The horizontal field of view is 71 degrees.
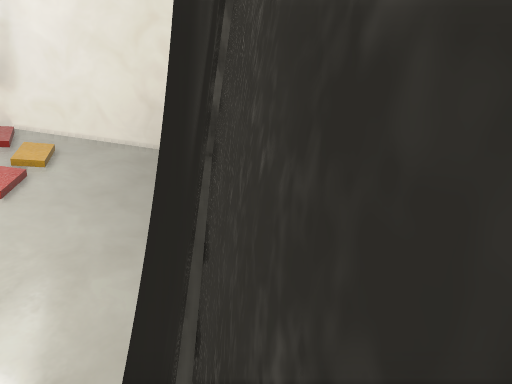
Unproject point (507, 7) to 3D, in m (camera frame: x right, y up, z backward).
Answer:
(0.070, 0.052, -0.101)

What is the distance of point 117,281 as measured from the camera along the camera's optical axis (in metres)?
2.318

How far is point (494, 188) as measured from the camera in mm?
97

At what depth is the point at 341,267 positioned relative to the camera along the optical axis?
0.190 m

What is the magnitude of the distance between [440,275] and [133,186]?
3.520m

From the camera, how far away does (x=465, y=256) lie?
10.5cm

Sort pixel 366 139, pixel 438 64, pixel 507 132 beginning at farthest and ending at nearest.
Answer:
1. pixel 366 139
2. pixel 438 64
3. pixel 507 132

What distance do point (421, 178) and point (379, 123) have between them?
4.7 cm

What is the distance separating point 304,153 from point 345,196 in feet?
0.326

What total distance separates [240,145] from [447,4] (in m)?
0.734

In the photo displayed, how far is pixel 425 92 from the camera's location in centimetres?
13.5

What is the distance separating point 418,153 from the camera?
0.134m

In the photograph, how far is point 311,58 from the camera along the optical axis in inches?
12.07

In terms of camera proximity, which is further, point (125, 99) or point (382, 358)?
point (125, 99)

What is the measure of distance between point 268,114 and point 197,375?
4.075 ft

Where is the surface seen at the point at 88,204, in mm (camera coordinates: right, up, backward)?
(-1400, -104, -3017)

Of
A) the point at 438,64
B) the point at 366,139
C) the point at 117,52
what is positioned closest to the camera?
the point at 438,64

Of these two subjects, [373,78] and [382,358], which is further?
[373,78]

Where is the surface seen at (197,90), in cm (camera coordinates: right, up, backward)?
(-0.9, 1.5, -5.4)

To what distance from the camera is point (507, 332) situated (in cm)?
8.8

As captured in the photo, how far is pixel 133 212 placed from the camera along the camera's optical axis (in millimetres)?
3036

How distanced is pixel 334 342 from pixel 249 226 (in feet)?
1.171

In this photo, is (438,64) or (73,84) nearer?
(438,64)
